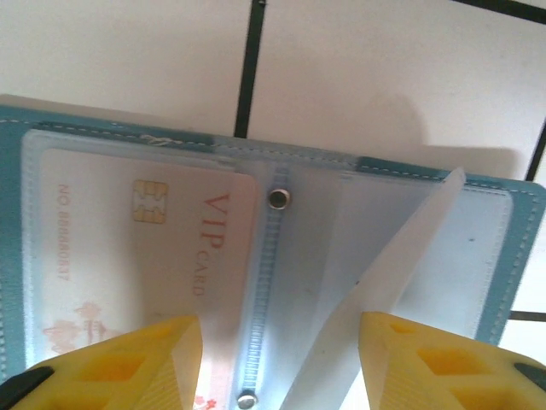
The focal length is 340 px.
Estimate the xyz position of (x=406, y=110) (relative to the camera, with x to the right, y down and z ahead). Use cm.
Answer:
(4.1, -3.0, 10.2)

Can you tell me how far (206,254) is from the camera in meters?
0.097

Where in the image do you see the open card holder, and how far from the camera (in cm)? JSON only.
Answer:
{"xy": [512, 256], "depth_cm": 11.9}

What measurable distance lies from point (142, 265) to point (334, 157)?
0.209ft

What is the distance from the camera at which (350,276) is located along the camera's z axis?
0.108m

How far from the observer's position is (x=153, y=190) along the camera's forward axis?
92 millimetres

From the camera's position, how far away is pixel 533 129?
0.361ft

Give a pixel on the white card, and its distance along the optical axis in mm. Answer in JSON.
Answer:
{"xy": [145, 256], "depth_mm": 95}

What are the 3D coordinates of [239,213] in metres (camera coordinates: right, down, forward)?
(-0.009, 0.002, 0.096)

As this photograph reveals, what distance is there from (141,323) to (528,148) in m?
0.137

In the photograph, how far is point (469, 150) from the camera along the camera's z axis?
4.28 inches

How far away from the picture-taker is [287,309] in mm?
106

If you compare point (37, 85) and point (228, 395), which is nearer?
point (37, 85)

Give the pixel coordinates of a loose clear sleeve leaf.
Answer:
(384, 256)

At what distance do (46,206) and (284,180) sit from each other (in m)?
0.065

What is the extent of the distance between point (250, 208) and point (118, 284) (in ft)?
0.144

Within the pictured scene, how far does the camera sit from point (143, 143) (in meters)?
0.090

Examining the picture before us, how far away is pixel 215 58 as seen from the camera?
9.1 cm

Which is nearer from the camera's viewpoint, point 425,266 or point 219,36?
point 219,36
